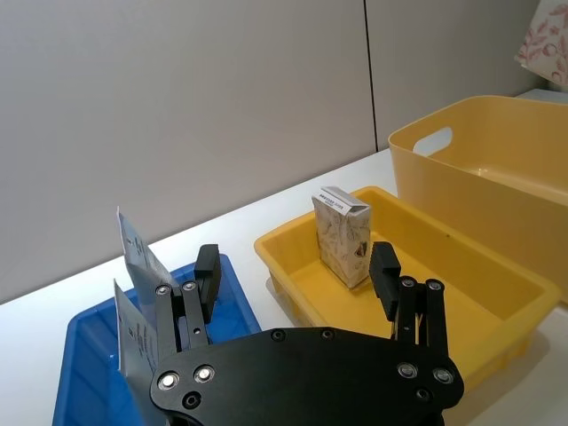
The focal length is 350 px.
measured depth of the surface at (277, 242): 0.42 meters
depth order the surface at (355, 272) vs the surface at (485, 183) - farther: the surface at (355, 272)
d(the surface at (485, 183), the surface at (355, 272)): 0.16 meters
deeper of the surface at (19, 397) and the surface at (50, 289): the surface at (50, 289)
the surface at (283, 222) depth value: 0.57 meters
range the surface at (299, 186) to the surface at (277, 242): 0.25 meters
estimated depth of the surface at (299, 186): 0.65 meters
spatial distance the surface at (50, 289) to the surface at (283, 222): 0.36 meters
